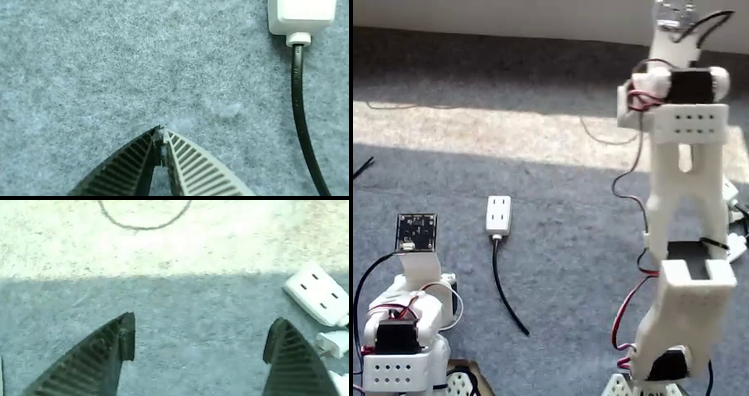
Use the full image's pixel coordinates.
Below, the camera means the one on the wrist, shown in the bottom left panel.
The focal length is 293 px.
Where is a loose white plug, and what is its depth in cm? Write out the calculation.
Pixel: (336, 341)
Edges: (336, 331), (336, 357)
Size in pixels = 357 - 331 = 26 px
Real size ≈ 2.1 cm
Distance from the camera = focal length · real size / size in pixels = 293 · 2.1 / 26 = 23.7 cm
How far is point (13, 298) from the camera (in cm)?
26.4
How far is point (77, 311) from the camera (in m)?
0.26
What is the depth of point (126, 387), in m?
0.26
